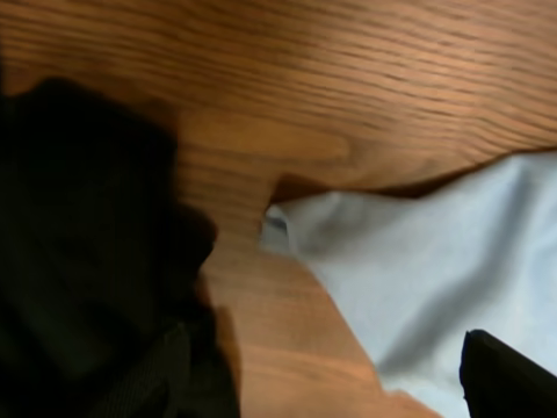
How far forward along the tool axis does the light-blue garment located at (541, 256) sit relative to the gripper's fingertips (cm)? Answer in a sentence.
Depth-wise, along the approach, the light-blue garment located at (541, 256) lies in front of the fingers by 9.0 cm.
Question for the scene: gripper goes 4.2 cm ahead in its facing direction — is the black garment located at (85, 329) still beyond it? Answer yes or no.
yes
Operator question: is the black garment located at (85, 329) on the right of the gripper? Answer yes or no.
no
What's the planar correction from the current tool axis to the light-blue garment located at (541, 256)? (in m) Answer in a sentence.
The sideways and vertical offset from the gripper's axis to the light-blue garment located at (541, 256) is 0.109 m right and 0.032 m down.
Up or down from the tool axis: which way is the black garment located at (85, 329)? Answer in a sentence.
In the gripper's frame, pointing straight at the black garment located at (85, 329) requires the gripper to move down.
